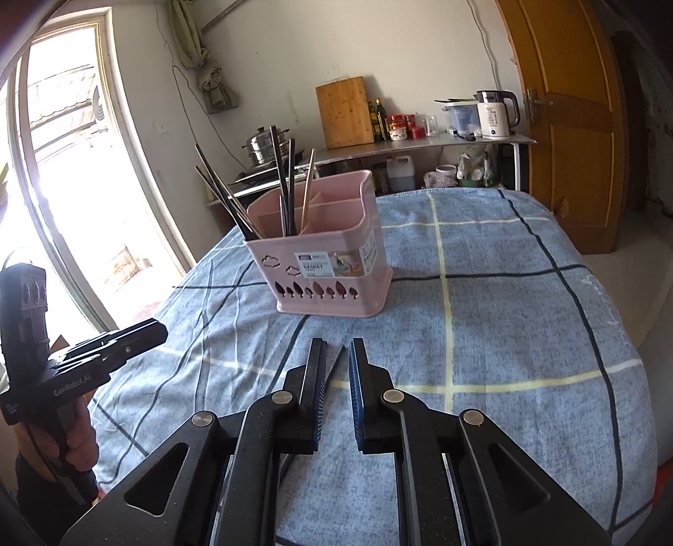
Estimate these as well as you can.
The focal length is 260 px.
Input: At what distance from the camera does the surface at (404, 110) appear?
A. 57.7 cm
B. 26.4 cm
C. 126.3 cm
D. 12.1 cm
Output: C. 126.3 cm
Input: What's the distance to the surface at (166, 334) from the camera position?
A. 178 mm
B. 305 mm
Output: A. 178 mm
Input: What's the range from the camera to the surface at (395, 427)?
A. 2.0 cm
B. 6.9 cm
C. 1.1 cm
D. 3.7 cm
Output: B. 6.9 cm
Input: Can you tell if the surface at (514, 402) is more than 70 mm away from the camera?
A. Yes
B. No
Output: A. Yes
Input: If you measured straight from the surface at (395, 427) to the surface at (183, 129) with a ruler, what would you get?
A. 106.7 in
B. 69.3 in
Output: B. 69.3 in
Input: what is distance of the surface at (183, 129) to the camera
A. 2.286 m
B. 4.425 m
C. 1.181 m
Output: C. 1.181 m
